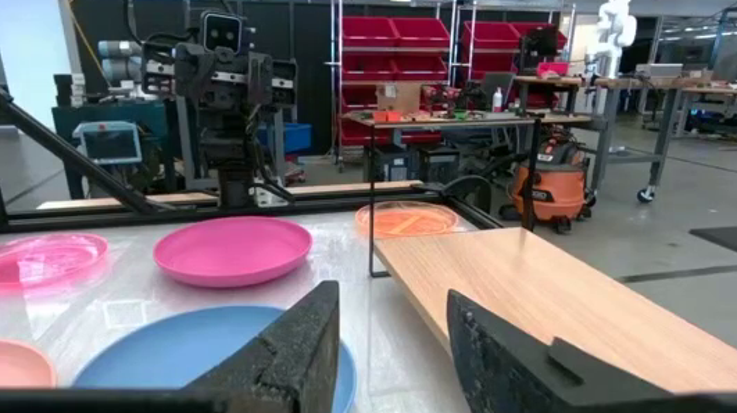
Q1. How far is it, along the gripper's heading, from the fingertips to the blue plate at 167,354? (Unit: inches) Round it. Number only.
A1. 8

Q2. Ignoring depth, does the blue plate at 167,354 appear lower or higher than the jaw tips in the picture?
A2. lower

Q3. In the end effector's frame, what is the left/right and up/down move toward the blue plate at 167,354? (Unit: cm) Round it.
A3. 15 to the left, 17 down

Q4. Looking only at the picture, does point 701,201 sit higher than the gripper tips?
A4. yes

